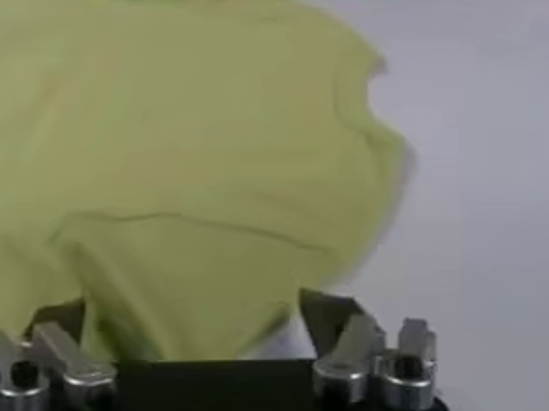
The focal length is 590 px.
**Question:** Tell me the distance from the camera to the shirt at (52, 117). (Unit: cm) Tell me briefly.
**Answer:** Roughly 36.7 centimetres.

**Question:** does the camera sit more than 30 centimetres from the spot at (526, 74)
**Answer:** Yes.

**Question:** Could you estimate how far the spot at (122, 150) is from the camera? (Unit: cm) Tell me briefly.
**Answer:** The spot at (122, 150) sits about 34.1 centimetres away.

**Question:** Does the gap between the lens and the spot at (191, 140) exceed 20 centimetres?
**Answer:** Yes.

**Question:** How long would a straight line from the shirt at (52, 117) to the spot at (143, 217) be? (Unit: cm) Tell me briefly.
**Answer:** Around 13.0 centimetres.

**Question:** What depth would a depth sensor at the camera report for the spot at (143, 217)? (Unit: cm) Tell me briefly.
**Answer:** About 28.8 centimetres.

